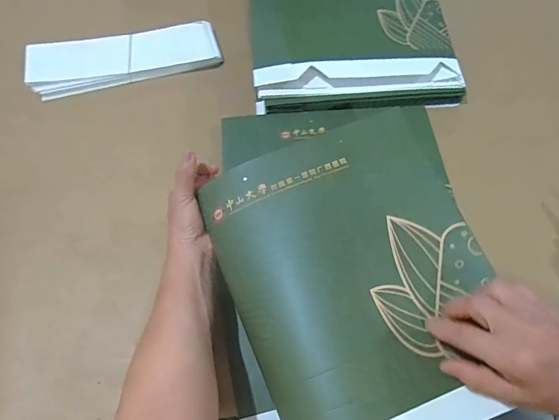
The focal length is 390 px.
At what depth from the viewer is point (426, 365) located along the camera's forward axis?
13.65 inches

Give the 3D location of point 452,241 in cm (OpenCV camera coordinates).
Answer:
(17.2, 3.2, 37.2)

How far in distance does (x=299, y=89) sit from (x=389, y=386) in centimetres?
44.4

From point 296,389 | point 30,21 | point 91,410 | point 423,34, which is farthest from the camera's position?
point 30,21

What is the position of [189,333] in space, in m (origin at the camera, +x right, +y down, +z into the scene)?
(-0.085, 0.120, 0.370)

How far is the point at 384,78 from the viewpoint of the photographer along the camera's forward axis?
2.026 ft

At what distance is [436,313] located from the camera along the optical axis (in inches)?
13.77

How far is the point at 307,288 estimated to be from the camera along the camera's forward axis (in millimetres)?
404

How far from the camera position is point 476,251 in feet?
1.19

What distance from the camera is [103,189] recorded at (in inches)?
23.47

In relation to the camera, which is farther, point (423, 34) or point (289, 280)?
point (423, 34)

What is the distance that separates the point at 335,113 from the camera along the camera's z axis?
0.61 metres

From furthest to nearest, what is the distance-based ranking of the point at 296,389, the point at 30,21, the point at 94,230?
the point at 30,21 → the point at 94,230 → the point at 296,389

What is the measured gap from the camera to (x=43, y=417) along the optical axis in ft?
1.40

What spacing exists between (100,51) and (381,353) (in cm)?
63.5

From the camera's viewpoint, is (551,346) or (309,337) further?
(309,337)

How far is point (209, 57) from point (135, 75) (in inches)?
4.88

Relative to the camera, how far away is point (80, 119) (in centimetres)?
64.6

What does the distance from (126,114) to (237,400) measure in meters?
0.48

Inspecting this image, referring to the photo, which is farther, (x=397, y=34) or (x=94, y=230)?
(x=397, y=34)

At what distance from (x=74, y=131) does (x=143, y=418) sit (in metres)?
0.48

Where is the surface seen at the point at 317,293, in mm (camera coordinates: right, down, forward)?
(41, 89, 401)

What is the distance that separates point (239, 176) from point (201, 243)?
0.09 m
